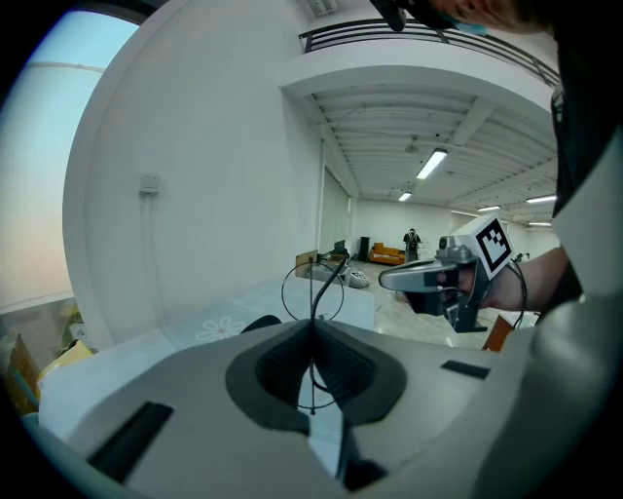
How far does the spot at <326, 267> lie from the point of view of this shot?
2.10 m
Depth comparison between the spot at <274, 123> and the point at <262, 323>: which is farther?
the spot at <274, 123>
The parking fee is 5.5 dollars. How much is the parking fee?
5.5 dollars
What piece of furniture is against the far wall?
An orange sofa
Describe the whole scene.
A fisheye view looks past dark gripper fingers into a bright, white-walled room with ceiling lights and a railed upper level. A person on the right holds a grey device with a black-and-white marker cube on it. A table with a pale cover stands on the left, and another person is visible far in the background.
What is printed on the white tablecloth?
A flower outline
